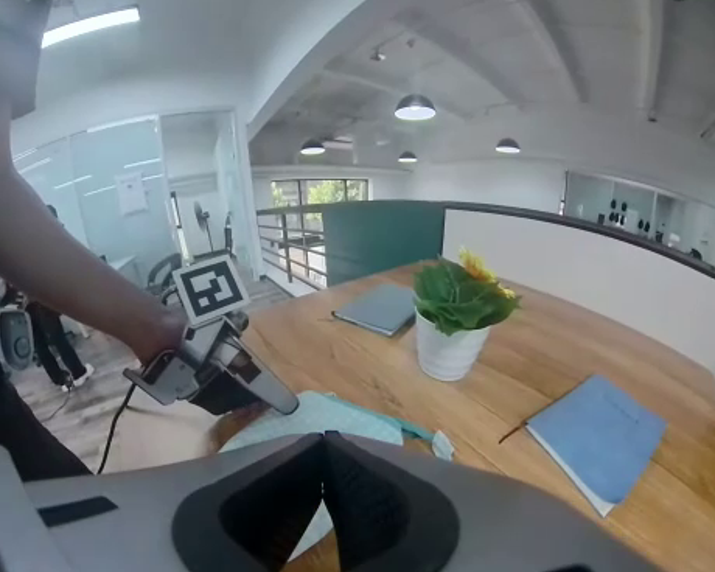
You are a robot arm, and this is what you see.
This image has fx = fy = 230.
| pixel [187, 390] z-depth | 0.6 feet |
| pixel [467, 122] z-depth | 13.8 feet |
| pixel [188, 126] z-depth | 7.7 feet |
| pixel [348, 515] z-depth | 0.2 feet |
